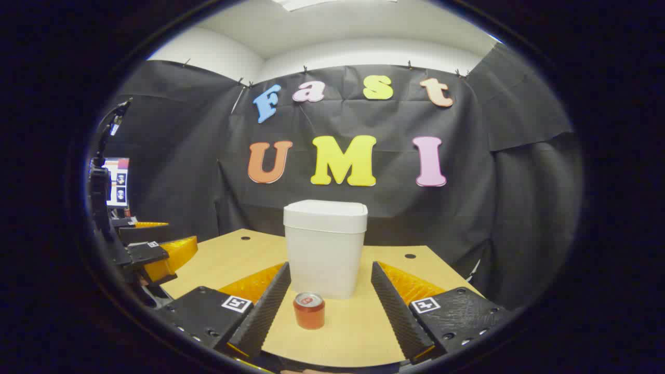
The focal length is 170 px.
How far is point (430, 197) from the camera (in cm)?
76.1
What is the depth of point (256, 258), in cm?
59.1
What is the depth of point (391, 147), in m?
0.830
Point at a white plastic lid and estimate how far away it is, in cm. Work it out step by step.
Location: (310, 214)
Edges: (284, 213), (366, 219)
Size in the image = √((366 − 284)² + (219 − 213)²) = 82 px
Real size ≈ 18.7 cm
Distance = focal length × real size ÷ size in the image = 170 × 18.7 ÷ 82 = 38.8 cm
